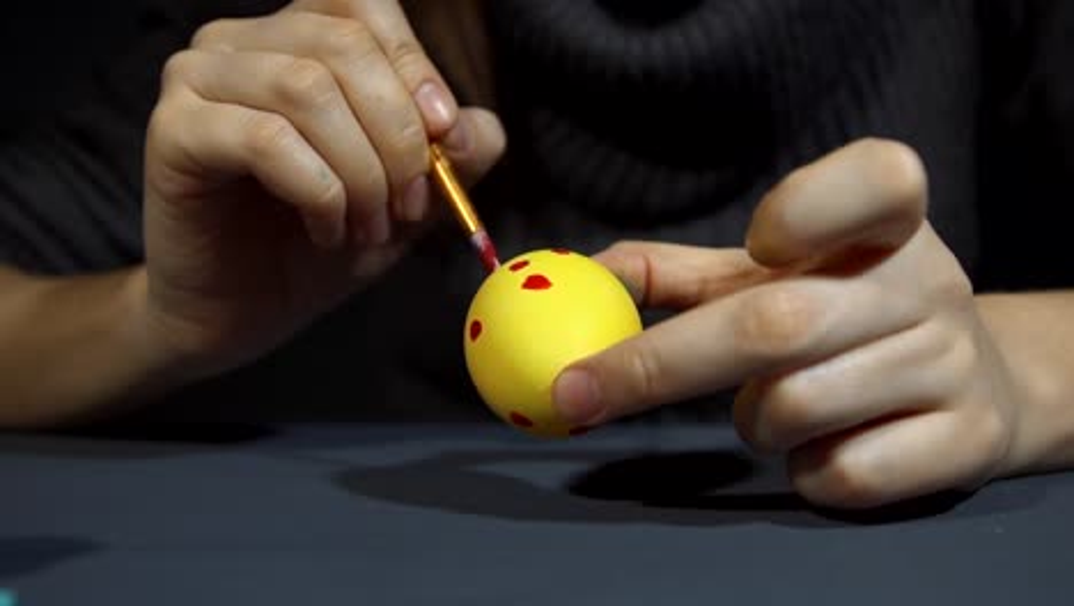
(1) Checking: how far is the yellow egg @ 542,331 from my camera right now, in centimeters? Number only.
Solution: 51.9
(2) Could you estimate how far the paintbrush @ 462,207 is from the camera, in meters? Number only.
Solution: 0.584
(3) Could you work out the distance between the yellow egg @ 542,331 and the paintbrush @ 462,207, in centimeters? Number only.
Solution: 7.6
